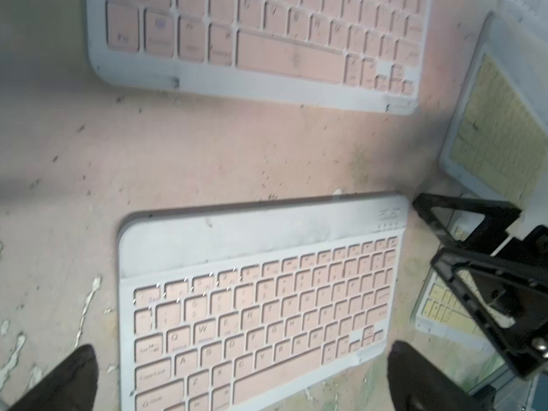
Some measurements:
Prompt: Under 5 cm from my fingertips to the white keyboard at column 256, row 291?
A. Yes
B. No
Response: B.

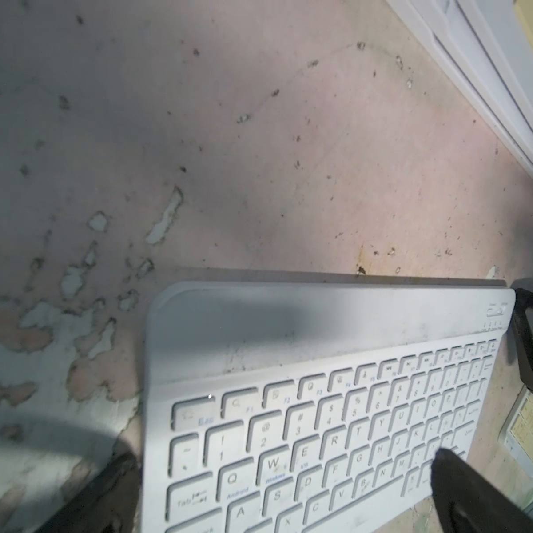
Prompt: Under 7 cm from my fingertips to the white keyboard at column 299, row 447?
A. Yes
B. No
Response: A.

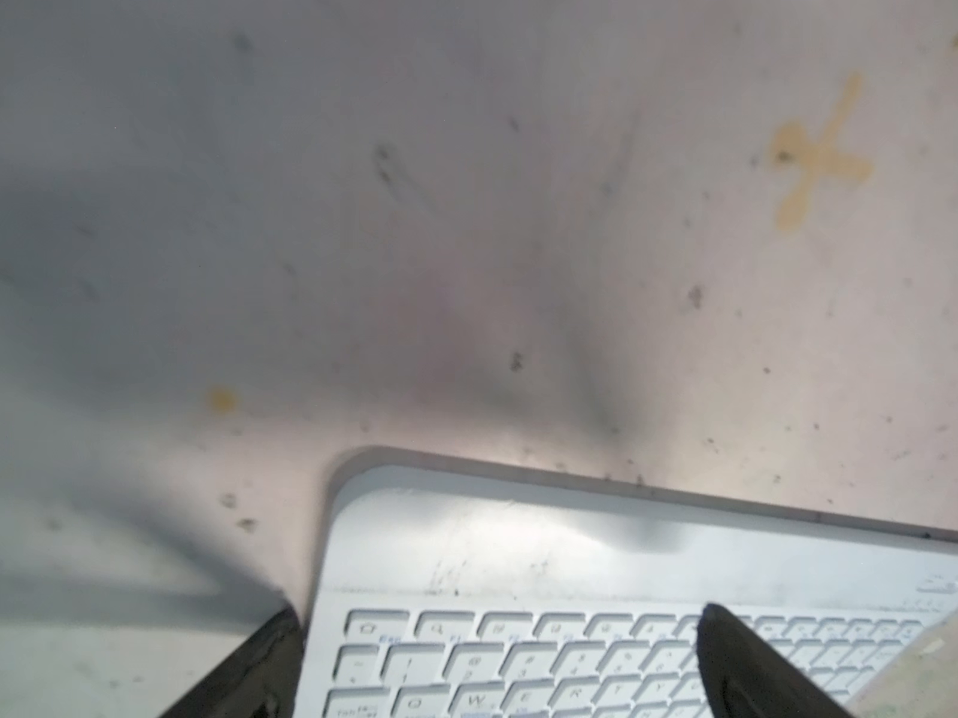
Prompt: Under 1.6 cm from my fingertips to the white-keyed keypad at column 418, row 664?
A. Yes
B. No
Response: B.

